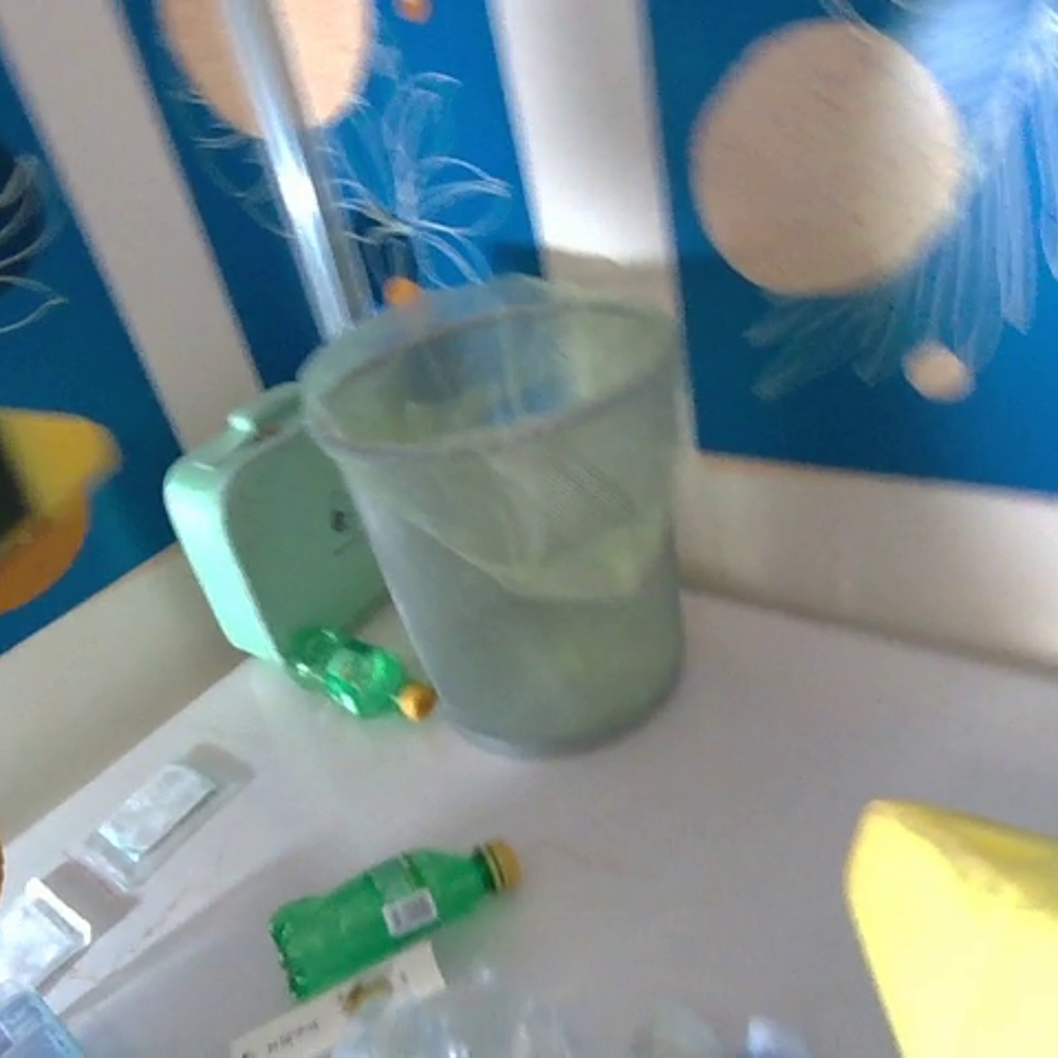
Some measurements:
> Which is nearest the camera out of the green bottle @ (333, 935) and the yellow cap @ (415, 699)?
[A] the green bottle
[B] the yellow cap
A
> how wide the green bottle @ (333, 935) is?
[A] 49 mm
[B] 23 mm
A
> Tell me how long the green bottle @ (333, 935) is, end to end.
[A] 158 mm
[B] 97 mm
A
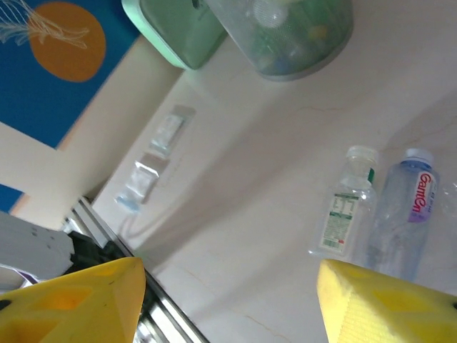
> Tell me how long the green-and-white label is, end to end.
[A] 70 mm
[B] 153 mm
A
